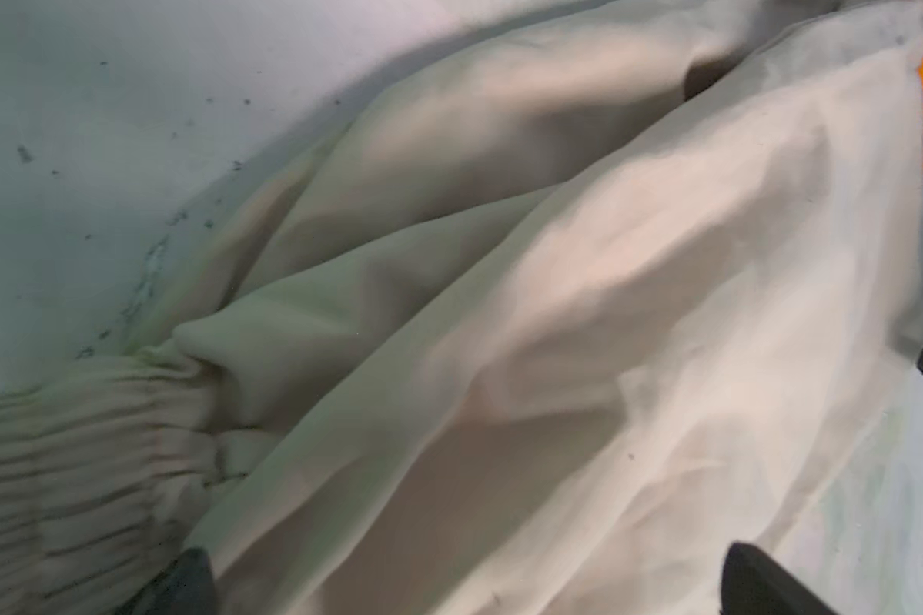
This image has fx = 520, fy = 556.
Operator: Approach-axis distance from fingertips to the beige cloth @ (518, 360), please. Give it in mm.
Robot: 60
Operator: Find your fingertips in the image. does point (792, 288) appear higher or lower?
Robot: higher
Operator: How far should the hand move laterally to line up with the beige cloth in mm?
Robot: right: 16
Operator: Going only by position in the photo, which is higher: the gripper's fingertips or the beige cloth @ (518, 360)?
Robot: the beige cloth @ (518, 360)
